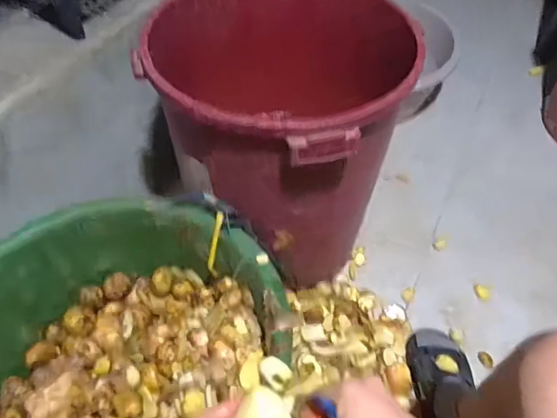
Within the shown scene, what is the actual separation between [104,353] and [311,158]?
54.3cm

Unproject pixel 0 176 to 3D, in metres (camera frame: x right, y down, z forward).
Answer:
(-0.458, -0.053, 0.763)

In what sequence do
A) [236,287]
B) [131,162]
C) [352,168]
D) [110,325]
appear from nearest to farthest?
[352,168], [236,287], [110,325], [131,162]

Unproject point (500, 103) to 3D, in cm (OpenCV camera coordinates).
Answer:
(70.9, -33.7, 145.1)

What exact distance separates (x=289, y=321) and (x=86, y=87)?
0.610 m

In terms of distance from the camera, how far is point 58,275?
2.766 ft

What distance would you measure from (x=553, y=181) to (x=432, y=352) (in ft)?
2.347

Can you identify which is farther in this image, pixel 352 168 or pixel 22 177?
pixel 22 177

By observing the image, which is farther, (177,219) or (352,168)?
(177,219)

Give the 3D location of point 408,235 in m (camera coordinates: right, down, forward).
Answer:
(0.343, 0.069, 1.205)

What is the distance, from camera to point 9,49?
0.844m

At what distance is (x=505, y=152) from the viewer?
4.524 feet

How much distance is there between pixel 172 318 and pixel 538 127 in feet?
3.934

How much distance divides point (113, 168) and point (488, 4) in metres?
1.791

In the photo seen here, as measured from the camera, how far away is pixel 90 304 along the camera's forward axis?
2.854ft

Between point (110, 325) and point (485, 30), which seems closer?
point (110, 325)

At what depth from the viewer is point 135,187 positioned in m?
1.123

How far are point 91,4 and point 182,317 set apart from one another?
667 mm

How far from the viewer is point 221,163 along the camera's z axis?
2.405 feet

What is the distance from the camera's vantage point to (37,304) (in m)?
0.832

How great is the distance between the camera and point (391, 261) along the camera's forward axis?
46.90 inches

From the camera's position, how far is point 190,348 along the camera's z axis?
2.503 ft

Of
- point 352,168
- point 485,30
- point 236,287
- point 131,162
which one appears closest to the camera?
point 352,168
